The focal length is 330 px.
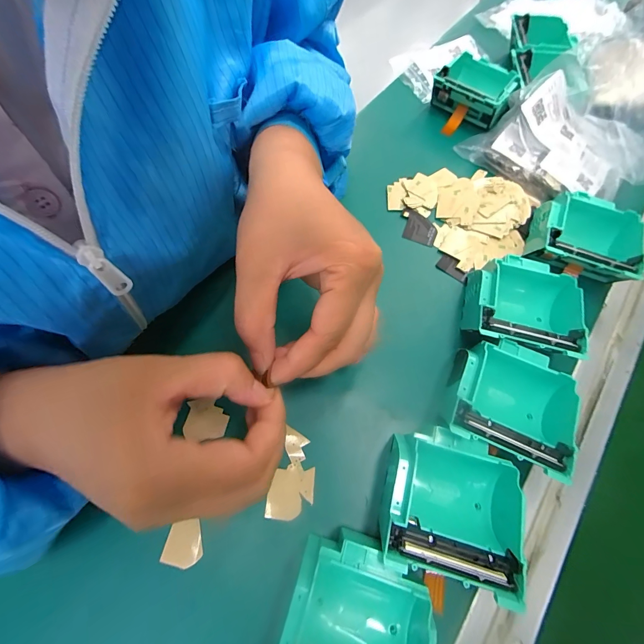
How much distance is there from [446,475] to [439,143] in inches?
13.02

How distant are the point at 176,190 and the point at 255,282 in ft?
0.206

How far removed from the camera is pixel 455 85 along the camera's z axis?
34.0 centimetres

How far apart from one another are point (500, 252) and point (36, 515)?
35.8 cm

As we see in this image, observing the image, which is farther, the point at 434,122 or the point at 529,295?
the point at 434,122

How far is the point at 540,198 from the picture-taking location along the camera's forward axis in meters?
0.325

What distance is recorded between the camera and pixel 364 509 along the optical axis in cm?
21.8

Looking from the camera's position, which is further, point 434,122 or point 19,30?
point 434,122

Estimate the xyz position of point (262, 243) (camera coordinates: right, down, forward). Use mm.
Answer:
(-30, -40, 170)

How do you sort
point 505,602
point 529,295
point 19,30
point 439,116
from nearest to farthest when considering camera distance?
point 19,30 < point 505,602 < point 529,295 < point 439,116

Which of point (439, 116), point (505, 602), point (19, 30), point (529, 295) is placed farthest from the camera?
point (439, 116)

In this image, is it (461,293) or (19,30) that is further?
(461,293)

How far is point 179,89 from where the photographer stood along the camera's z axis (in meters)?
0.154

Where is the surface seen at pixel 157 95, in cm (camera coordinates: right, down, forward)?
(-7.4, -10.2, 15.0)

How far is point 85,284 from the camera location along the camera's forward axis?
158 mm

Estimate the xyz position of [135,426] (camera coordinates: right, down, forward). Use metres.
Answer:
(-0.076, 0.043, 0.136)

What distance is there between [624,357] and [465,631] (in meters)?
0.230

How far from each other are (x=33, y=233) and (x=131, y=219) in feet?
0.138

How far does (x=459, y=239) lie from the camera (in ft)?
0.994

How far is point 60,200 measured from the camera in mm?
147

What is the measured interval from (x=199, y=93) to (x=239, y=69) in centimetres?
4.2

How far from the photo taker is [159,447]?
13.3cm

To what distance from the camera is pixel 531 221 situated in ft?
1.032
